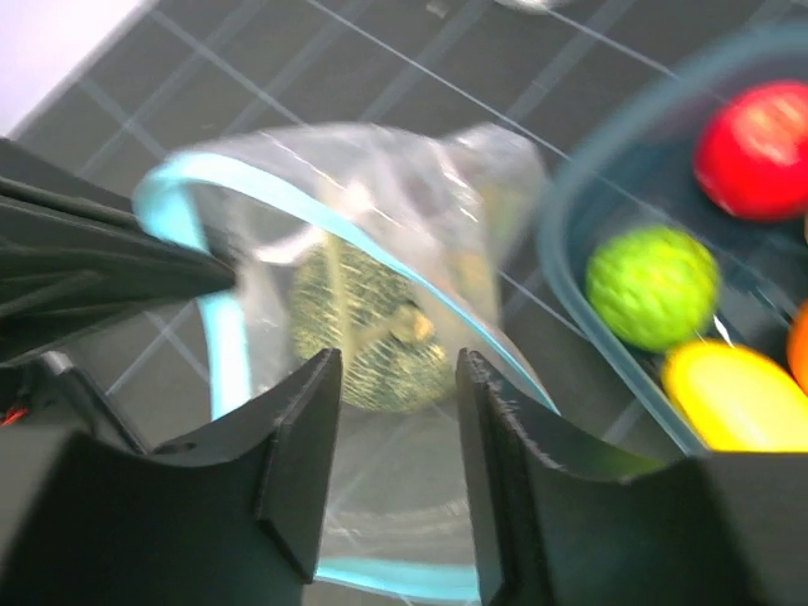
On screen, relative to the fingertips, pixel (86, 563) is lower.
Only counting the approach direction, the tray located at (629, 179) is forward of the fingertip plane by 0.23m.
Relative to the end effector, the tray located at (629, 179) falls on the right.
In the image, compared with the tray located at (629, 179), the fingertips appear lower.
